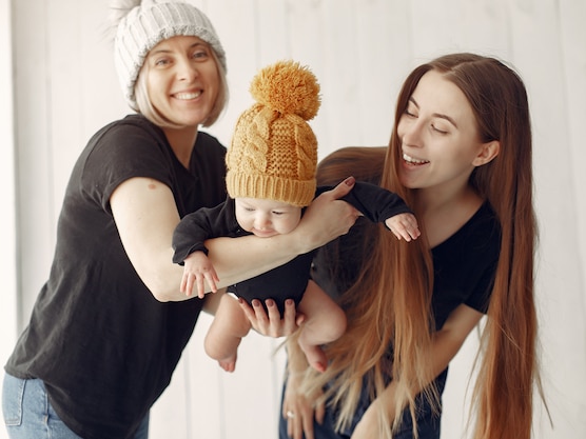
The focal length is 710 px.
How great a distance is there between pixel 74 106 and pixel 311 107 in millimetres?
1191

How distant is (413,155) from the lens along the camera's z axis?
1254 millimetres

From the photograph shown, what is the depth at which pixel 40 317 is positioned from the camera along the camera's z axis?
4.18 ft

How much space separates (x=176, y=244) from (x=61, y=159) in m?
1.17

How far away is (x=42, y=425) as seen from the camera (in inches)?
49.7

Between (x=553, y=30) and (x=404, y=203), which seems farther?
(x=553, y=30)

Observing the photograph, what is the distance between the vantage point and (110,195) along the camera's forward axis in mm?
1097

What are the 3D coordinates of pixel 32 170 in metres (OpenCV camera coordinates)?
(-0.74, -0.14, 2.03)

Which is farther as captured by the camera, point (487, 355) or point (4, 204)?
point (4, 204)

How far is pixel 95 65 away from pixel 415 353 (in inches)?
48.8

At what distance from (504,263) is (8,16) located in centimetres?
147

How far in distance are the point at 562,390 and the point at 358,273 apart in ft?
2.07

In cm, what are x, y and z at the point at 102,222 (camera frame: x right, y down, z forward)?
(-32, 1, 120)

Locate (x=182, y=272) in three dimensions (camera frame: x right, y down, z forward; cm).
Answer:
(-16, 8, 104)

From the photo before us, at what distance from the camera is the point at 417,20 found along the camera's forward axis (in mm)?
1738

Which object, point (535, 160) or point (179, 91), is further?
point (535, 160)

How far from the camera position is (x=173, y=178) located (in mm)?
1205

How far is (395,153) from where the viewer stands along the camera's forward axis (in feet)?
4.21

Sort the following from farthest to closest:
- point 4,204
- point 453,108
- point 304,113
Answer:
point 4,204 → point 453,108 → point 304,113

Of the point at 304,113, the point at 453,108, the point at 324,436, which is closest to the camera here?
the point at 304,113

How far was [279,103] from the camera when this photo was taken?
1008 mm

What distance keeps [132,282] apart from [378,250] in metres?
0.47

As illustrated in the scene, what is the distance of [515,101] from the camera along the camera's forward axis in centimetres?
128
